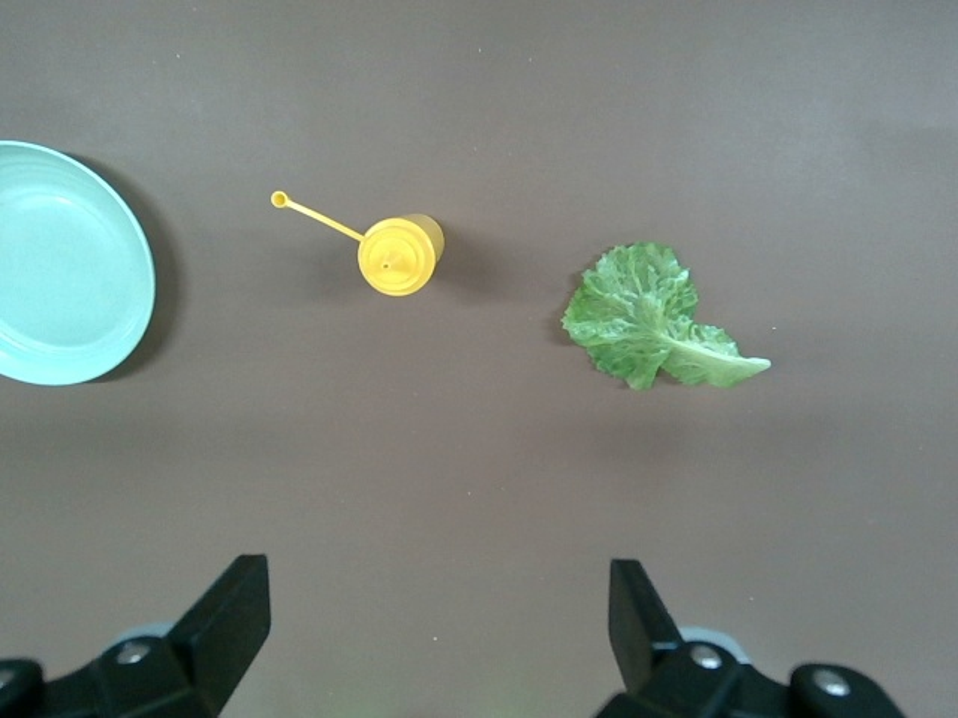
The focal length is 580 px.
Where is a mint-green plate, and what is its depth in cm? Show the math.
Pixel: (78, 283)
Opposite edges: (77, 162), (77, 382)
Size in pixels = 382 - 162 = 220 px
Real size ≈ 18.4 cm
Depth = focal length * real size / size in pixels = 580 * 18.4 / 220 = 48.5 cm
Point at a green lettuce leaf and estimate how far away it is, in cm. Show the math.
Pixel: (630, 313)
Opposite edges: (596, 265), (698, 382)
Size in pixels = sqrt((698 - 596)^2 + (382 - 265)^2) = 155 px
Real size ≈ 13.7 cm
Depth = focal length * real size / size in pixels = 580 * 13.7 / 155 = 51.3 cm
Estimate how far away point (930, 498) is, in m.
0.558
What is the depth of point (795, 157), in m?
0.475
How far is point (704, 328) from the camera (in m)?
0.505
